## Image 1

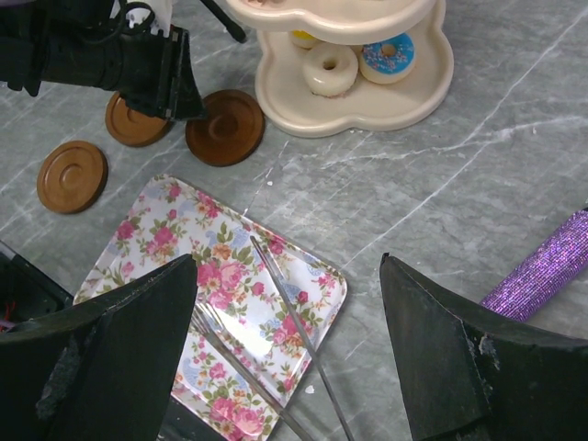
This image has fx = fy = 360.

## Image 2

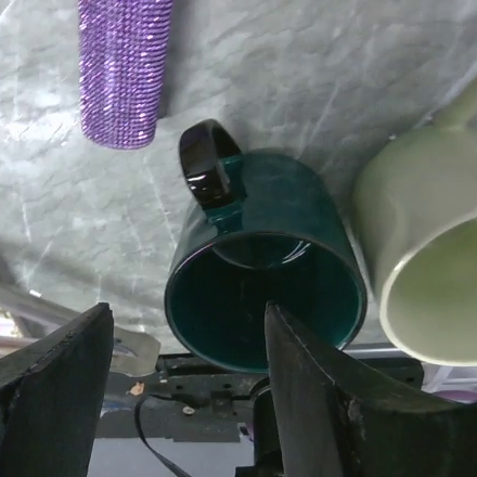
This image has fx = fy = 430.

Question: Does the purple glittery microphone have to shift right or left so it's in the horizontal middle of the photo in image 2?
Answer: Right

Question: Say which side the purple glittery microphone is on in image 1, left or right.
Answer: Right

